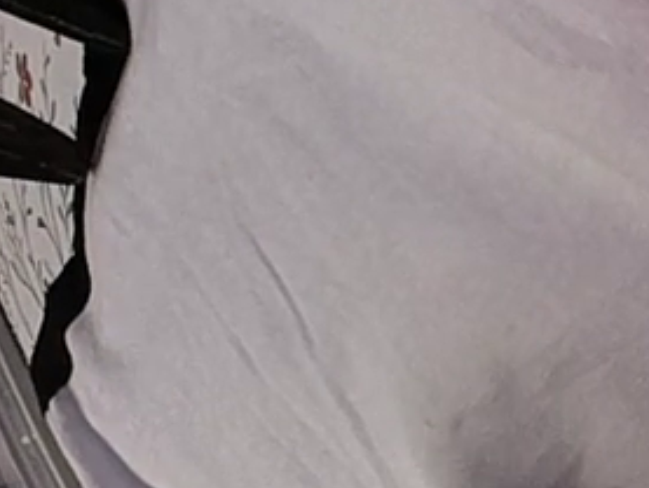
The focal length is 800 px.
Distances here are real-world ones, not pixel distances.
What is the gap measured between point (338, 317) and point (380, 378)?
0.012 m

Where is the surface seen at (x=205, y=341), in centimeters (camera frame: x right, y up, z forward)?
(-2.5, -2.0, 16.5)

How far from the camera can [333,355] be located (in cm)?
12.9

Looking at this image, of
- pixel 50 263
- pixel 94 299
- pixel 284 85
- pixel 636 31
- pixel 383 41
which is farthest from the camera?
pixel 50 263

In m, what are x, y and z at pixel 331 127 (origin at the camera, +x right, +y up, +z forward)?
(0.001, 0.017, 0.116)

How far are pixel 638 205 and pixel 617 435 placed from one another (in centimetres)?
2.8

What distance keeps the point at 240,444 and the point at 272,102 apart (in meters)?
0.075

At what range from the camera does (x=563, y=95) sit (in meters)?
0.080

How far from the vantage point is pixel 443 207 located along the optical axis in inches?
3.99

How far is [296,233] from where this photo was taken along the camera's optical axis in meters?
0.131

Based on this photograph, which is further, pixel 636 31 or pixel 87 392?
pixel 87 392

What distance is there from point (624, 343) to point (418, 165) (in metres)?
0.036

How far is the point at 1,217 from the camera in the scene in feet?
1.050

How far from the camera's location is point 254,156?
5.34 inches

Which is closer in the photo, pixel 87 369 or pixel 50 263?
pixel 87 369

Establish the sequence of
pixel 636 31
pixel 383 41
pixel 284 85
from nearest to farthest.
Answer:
pixel 636 31, pixel 383 41, pixel 284 85

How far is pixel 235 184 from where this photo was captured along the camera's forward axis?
0.467 feet

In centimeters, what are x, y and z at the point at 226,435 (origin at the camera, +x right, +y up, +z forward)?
(-2.2, -4.1, 16.8)

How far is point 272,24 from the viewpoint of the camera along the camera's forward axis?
120mm

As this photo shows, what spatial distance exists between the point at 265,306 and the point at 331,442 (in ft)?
0.087

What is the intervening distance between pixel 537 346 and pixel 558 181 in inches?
0.82

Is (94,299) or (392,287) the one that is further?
(94,299)

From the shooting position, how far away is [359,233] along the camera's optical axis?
4.62 inches
